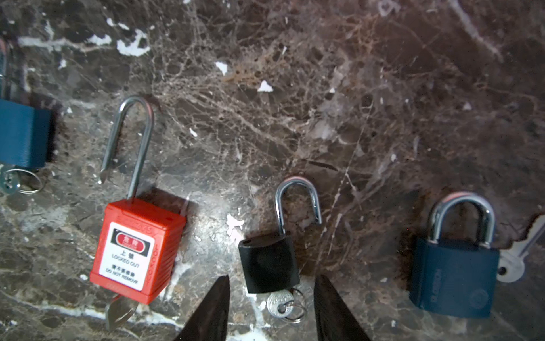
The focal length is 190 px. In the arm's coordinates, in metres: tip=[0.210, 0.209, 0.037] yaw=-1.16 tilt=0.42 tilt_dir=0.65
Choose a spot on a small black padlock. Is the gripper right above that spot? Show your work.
Small black padlock: at (268, 263)
Going straight down, the gripper lands at: (270, 271)
Gap right in the image ≈ -0.001 m
Gap up in the image ≈ 0.005 m
Image right, in the arm's axes = (cos(yaw), sin(yaw)) = (cos(-1.16), sin(-1.16)) = (0.399, -0.917)
Image up, in the arm's axes = (-sin(yaw), cos(yaw)) = (0.917, 0.399)
Move = gap right × image right + gap up × image up = -0.001 × (0.399, -0.917) + 0.005 × (0.917, 0.399) = (0.004, 0.003) m
Goal = tip + move = (0.210, 0.209) + (0.004, 0.003) = (0.214, 0.212) m
Length of the move = √(0.004² + 0.003²) = 0.005 m
Lined up (within 0.02 m)? 0.005 < 0.02, so yes
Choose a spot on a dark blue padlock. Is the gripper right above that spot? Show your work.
Dark blue padlock: at (454, 277)
Going straight down, the gripper lands at: (270, 271)
Gap right in the image ≈ 0.096 m
Gap up in the image ≈ 0.002 m
Image right, in the arm's axes = (cos(yaw), sin(yaw)) = (cos(-1.16), sin(-1.16)) = (0.399, -0.917)
Image up, in the arm's axes = (-sin(yaw), cos(yaw)) = (0.917, 0.399)
Move = gap right × image right + gap up × image up = 0.096 × (0.399, -0.917) + 0.002 × (0.917, 0.399) = (0.040, -0.087) m
Goal = tip + move = (0.210, 0.209) + (0.040, -0.087) = (0.250, 0.122) m
Length of the move = √(0.040² + (-0.087)²) = 0.096 m
Lined up (within 0.02 m)? 0.096 ≥ 0.02, so no
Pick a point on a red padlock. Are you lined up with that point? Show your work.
Red padlock: at (137, 251)
Going straight down, the gripper lands at: (270, 271)
Gap right in the image ≈ -0.074 m
Gap up in the image ≈ 0.011 m
Image right, in the arm's axes = (cos(yaw), sin(yaw)) = (cos(-1.16), sin(-1.16)) = (0.399, -0.917)
Image up, in the arm's axes = (-sin(yaw), cos(yaw)) = (0.917, 0.399)
Move = gap right × image right + gap up × image up = -0.074 × (0.399, -0.917) + 0.011 × (0.917, 0.399) = (-0.019, 0.072) m
Goal = tip + move = (0.210, 0.209) + (-0.019, 0.072) = (0.191, 0.281) m
Length of the move = √((-0.019)² + 0.072²) = 0.074 m
Lined up (within 0.02 m)? 0.074 ≥ 0.02, so no
